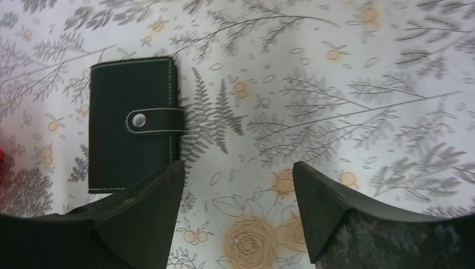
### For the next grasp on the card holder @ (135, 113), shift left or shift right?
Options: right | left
left

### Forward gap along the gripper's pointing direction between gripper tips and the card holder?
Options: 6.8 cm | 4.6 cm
4.6 cm

